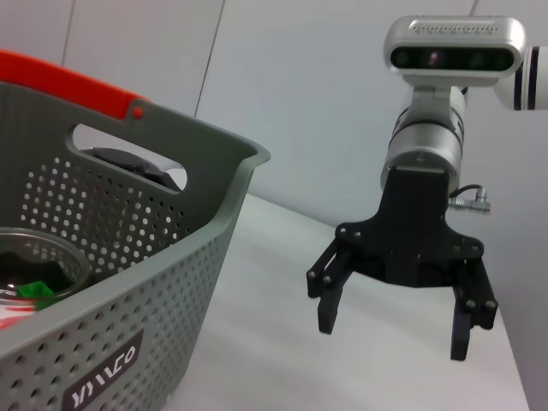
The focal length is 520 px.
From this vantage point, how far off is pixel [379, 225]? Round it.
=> It's 36 cm away.
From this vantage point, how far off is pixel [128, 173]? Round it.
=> It's 42 cm away.
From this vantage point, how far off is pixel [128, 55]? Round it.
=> It's 67 cm away.
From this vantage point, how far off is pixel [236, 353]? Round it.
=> It's 46 cm away.
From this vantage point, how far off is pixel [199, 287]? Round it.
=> It's 33 cm away.
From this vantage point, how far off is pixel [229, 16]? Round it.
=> It's 84 cm away.
